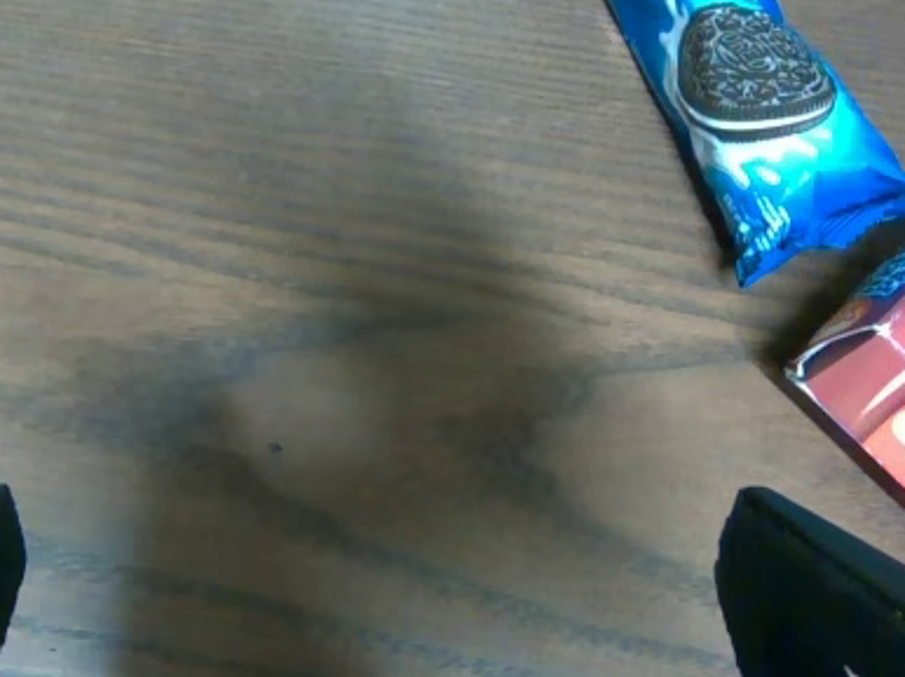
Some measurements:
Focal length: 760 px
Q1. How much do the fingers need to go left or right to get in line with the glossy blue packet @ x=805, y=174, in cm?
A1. right: 12 cm

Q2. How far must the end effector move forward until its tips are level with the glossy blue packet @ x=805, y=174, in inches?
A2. 5 in

